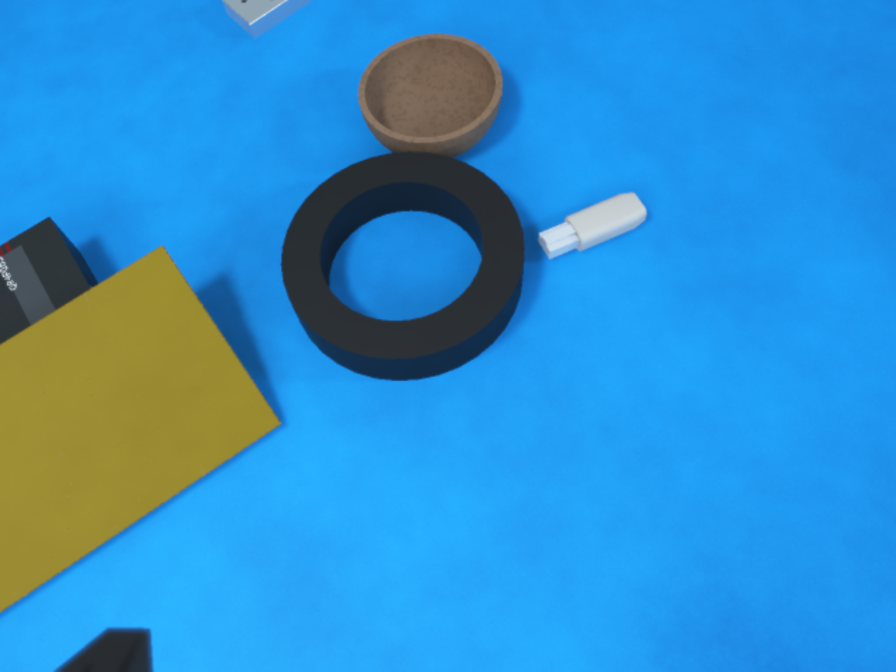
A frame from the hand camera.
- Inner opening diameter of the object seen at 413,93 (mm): 67
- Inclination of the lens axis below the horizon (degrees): 63
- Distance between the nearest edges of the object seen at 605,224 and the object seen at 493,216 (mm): 10
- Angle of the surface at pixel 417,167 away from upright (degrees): 90
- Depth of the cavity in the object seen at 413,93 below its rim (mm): 19
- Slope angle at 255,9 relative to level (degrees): 0
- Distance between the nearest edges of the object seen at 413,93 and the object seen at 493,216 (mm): 4
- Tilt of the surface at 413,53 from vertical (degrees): 9
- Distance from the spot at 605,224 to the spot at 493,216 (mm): 53
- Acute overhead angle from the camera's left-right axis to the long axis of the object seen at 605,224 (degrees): 24
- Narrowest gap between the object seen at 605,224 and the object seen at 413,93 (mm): 61
